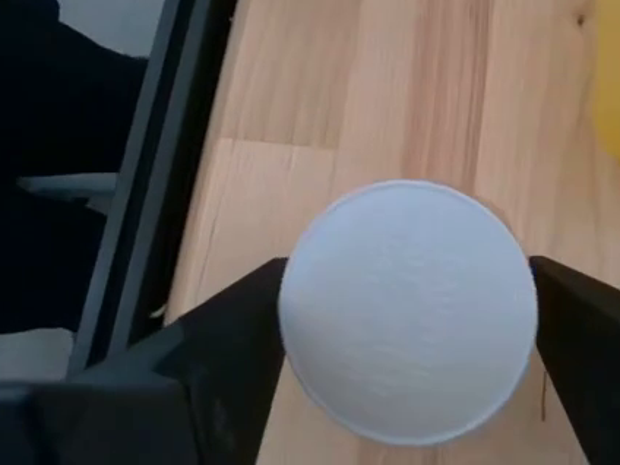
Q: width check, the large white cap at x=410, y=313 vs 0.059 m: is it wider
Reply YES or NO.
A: NO
